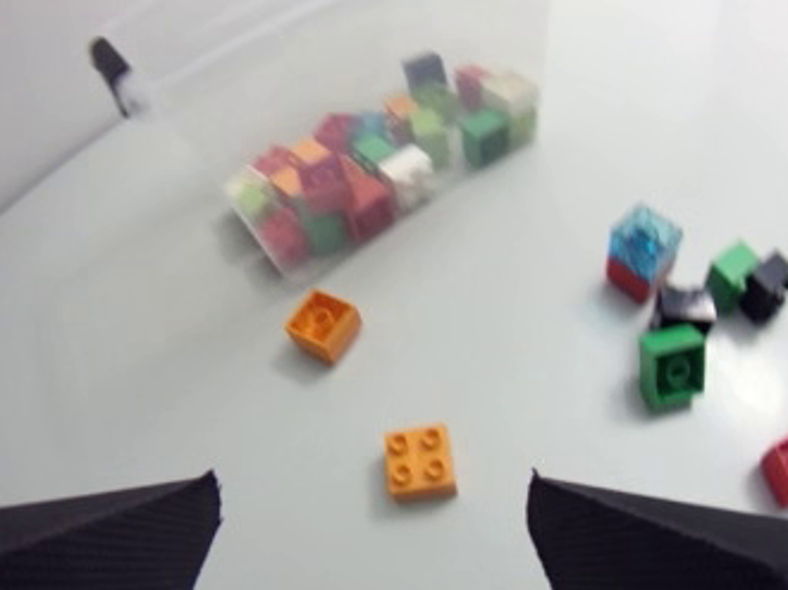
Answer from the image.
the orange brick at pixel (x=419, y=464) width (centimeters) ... 3.2
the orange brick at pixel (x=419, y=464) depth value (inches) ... 10.0
